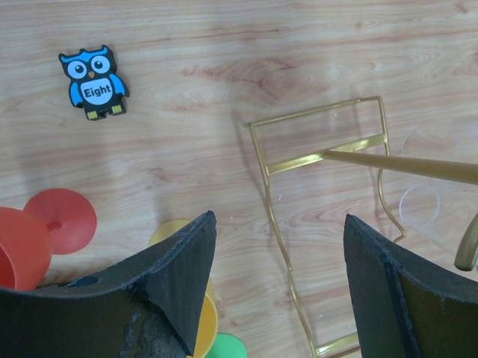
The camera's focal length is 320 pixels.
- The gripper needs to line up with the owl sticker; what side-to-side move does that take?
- 0.189 meters to the left, approximately.
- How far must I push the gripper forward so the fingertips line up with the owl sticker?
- 0.202 meters forward.
